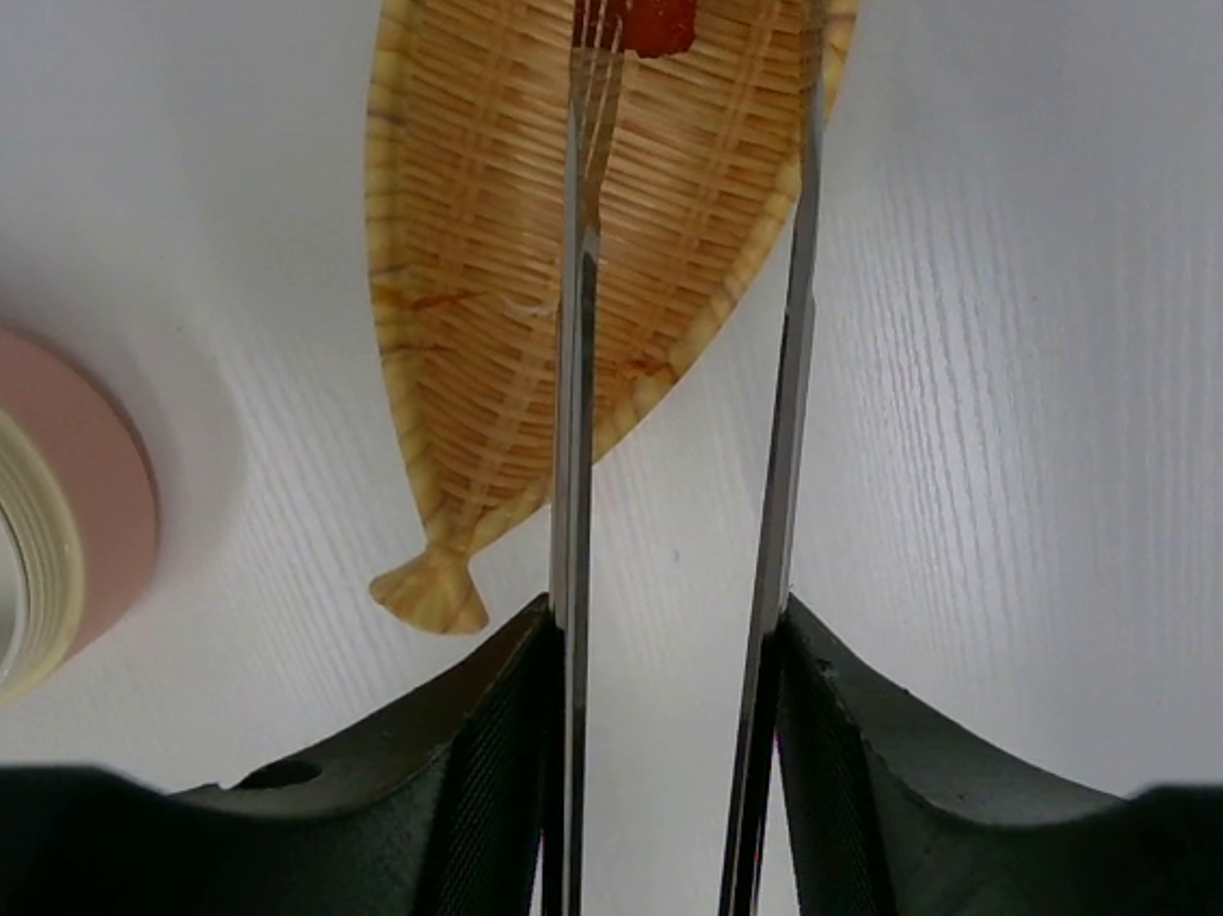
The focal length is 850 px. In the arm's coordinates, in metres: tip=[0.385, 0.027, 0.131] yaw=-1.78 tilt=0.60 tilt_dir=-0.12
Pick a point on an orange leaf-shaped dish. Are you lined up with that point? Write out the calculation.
Orange leaf-shaped dish: pixel (491, 286)
Where the gripper would land if it went straight down: (692, 453)
Error right in the image ≈ -0.055 m
Error up in the image ≈ 0.050 m
Image right, in the arm's axes = (cos(yaw), sin(yaw)) = (cos(-1.78), sin(-1.78)) = (-0.208, -0.978)
Image up, in the arm's axes = (-sin(yaw), cos(yaw)) = (0.978, -0.208)
Move = error right * image right + error up * image up = -0.055 * (-0.208, -0.978) + 0.050 * (0.978, -0.208) = (0.060, 0.043) m
Goal = tip + move = (0.385, 0.027) + (0.060, 0.043) = (0.445, 0.070) m
Length of the move = sqrt(0.060^2 + 0.043^2) = 0.074 m
Lined up (within 0.02 m)? 0.074 >= 0.02, so no
